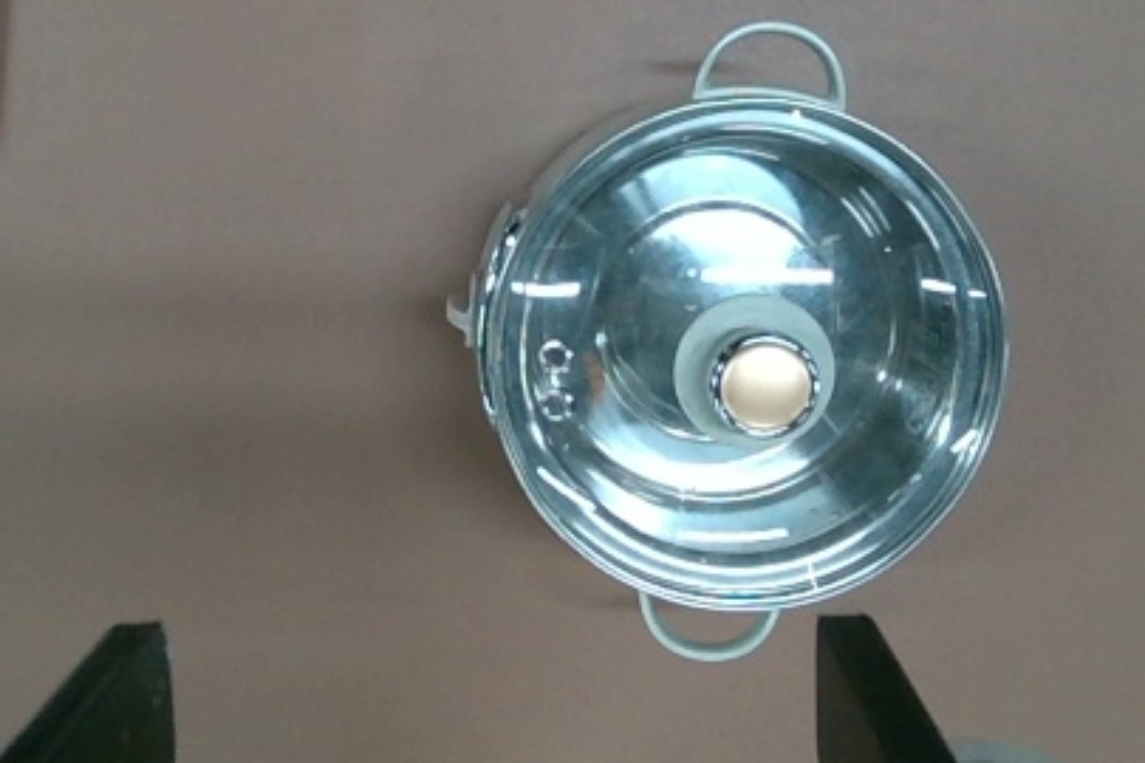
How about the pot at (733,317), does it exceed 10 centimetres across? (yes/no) Yes
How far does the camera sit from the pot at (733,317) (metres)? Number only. 0.473
